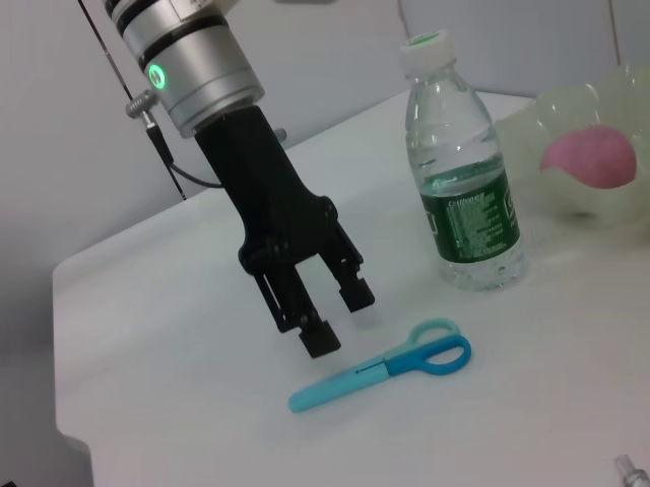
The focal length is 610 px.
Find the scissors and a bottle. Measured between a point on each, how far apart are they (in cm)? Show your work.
Scissors: at (409, 357), depth ≈ 39.7 cm
Bottle: at (452, 142), depth ≈ 39.1 cm
Offset across the image ≈ 14.0 cm
Depth offset = 39.7 - 39.1 = 0.6 cm
Total distance = √(offset across the image² + depth offset²) = √(14.0² + 0.6²) = 14.0 cm
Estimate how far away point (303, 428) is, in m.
0.387
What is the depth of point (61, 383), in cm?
55.0
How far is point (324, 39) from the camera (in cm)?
89.8
